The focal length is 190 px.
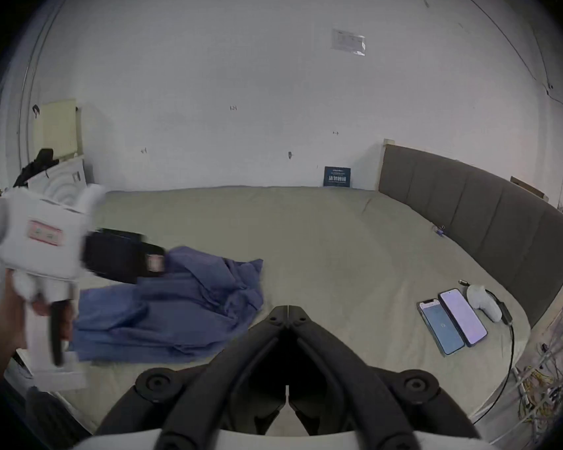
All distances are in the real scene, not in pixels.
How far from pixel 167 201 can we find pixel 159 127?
537 mm

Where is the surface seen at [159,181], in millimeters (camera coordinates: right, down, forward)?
(-824, -288, 1073)

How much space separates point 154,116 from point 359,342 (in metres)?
1.43

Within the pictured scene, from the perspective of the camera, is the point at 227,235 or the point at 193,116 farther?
the point at 193,116

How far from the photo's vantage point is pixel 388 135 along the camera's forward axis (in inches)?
39.97

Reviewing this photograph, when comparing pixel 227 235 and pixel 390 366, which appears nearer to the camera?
pixel 390 366

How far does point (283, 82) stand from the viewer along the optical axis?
34.27 inches

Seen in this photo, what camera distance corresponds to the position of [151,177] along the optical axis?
1054mm

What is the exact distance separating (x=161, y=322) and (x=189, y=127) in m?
1.08

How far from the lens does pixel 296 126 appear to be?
0.99 meters

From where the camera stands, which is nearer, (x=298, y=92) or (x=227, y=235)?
(x=227, y=235)

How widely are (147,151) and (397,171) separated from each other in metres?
1.53

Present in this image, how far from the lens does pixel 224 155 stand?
1041 mm

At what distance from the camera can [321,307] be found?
1.101 ft

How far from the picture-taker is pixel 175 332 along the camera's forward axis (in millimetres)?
245

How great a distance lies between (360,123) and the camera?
0.98 meters

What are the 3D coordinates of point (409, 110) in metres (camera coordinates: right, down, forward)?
(0.864, -0.791, 0.928)

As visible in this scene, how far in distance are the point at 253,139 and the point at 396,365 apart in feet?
3.74

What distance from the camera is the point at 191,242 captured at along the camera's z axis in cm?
51.6

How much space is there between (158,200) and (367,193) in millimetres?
1133

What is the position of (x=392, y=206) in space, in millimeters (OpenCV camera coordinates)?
(516, -88, 772)

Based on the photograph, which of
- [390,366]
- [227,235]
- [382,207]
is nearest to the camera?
[390,366]

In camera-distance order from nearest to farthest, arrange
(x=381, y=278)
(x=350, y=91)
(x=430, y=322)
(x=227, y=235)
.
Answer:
(x=430, y=322) < (x=381, y=278) < (x=227, y=235) < (x=350, y=91)
